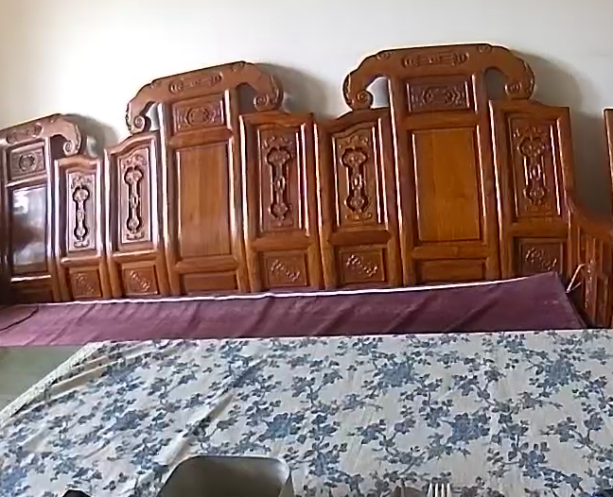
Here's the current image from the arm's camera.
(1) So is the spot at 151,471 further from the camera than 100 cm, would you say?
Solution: no
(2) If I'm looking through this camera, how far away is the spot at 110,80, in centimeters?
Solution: ~181.5 cm
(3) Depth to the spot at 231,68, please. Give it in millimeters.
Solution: ~1665 mm
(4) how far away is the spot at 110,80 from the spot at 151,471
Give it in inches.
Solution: ~59.7 in
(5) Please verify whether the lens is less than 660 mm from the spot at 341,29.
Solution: no
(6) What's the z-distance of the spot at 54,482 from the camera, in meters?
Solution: ~0.625 m
